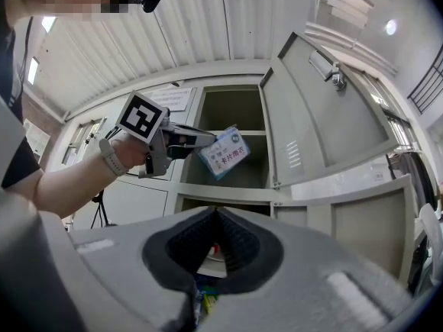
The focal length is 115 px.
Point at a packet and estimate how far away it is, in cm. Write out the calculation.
Pixel: (222, 154)
Opposite edges: (207, 167), (242, 138)
Span in pixels = √((242 - 207)² + (167 - 138)²) = 45 px
Actual span ≈ 11.4 cm
Depth = focal length × actual span / span in pixels = 115 × 11.4 / 45 = 29.1 cm
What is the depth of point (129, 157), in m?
0.175
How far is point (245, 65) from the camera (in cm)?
114.9
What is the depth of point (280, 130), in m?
0.293
